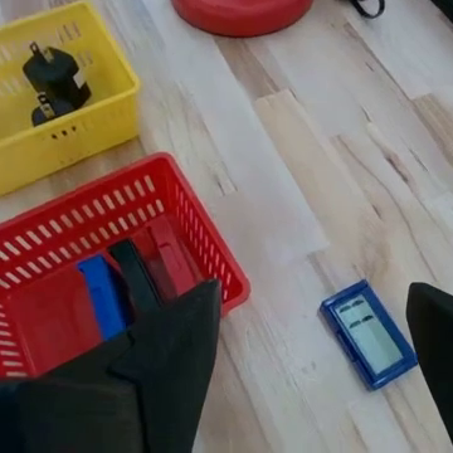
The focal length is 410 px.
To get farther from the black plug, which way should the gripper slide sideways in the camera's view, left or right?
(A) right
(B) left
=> (A)
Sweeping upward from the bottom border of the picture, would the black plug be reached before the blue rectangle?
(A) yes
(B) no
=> (B)
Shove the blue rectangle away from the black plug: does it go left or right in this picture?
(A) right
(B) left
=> (A)
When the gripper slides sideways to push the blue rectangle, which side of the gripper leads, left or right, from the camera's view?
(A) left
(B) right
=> (B)
